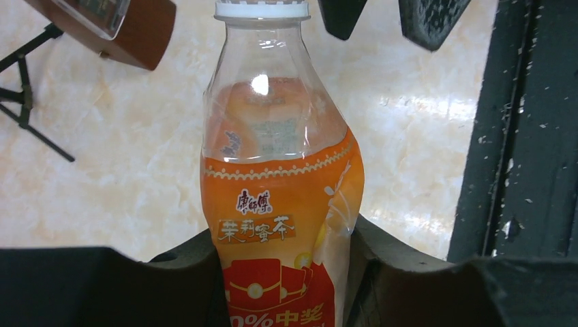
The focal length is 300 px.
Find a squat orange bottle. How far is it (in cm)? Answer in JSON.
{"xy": [283, 204], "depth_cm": 8.3}
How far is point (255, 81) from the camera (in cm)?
9.0
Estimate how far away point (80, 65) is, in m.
0.396
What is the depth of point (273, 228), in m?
0.082
